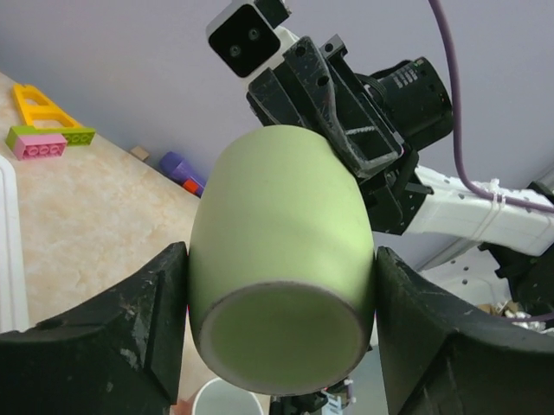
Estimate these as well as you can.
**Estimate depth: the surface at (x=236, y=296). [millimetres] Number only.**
109

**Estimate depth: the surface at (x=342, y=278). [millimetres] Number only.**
113

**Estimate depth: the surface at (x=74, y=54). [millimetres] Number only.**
677

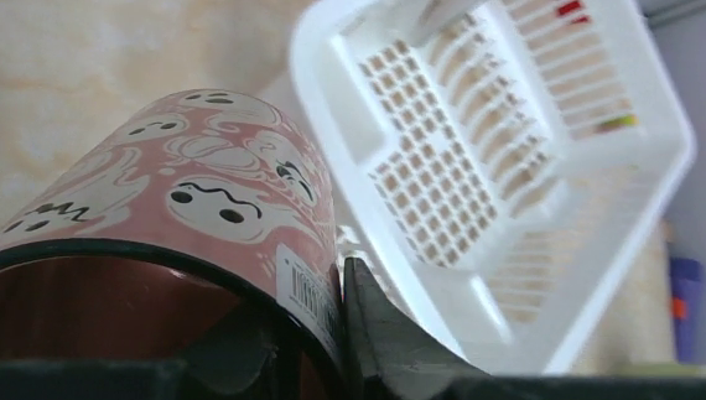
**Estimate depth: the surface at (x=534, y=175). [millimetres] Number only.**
638

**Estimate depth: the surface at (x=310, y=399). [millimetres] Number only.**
103

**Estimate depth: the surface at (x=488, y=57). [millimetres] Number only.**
619

